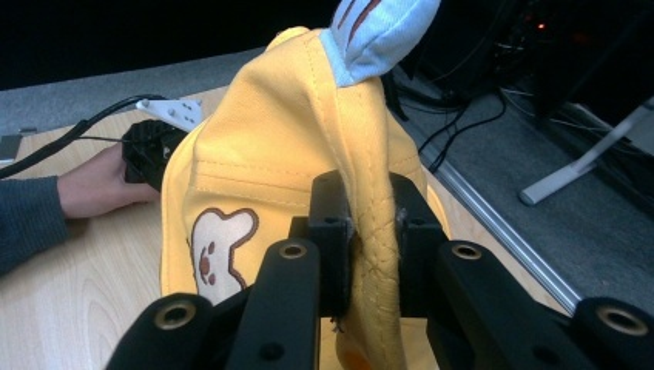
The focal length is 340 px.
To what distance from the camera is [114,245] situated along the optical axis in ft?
1.280

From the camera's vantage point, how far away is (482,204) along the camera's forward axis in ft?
4.293

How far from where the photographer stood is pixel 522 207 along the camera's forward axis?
1.331 meters

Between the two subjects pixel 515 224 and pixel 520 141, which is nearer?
pixel 515 224

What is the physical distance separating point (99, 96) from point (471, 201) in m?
1.452

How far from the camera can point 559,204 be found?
1.370 meters

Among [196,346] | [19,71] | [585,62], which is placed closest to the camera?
[196,346]

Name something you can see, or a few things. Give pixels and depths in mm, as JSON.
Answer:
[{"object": "brim", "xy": [375, 232], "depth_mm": 82}]

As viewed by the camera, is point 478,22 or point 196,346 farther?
point 478,22

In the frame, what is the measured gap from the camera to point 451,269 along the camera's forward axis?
6.6 cm

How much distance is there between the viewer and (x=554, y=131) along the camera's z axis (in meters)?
1.661

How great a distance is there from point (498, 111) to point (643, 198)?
28.02 inches

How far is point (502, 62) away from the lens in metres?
1.635

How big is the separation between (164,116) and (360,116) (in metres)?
0.300

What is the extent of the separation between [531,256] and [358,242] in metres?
1.346

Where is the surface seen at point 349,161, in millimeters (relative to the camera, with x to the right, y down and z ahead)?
(6, -6, 87)

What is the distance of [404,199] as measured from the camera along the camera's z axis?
0.090 m

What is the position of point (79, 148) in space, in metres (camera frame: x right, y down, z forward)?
(-0.345, -0.050, 0.464)
